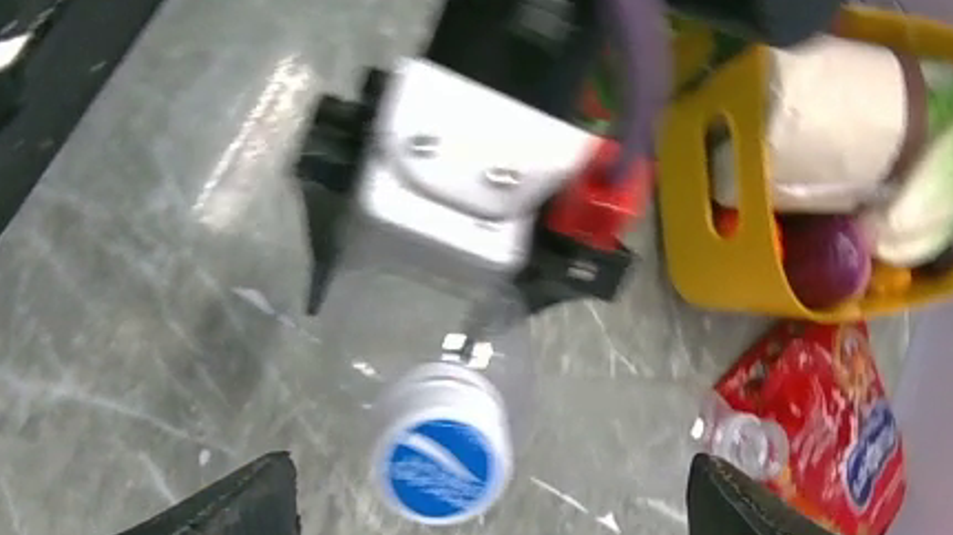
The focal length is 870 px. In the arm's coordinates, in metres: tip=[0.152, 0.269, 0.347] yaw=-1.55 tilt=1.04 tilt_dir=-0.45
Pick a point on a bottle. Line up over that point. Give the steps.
Bottle: pixel (463, 339)
Going straight down, the gripper lands at: (90, 409)
Gap right in the picture ≈ 0.045 m
Gap up in the picture ≈ 0.027 m
Picture right, in the arm's axes = (cos(yaw), sin(yaw)) = (cos(-1.55), sin(-1.55)) = (0.021, -1.000)
Picture up, in the arm's axes = (-sin(yaw), cos(yaw)) = (1.000, 0.021)
Move = gap right × picture right + gap up × picture up = 0.045 × (0.021, -1.000) + 0.027 × (1.000, 0.021) = (0.028, -0.044) m
Goal = tip + move = (0.152, 0.269) + (0.028, -0.044) = (0.180, 0.225) m
Distance to move = √(0.028² + (-0.044)²) = 0.052 m
Already lined up (within 0.02 m)? 0.052 ≥ 0.02, so no
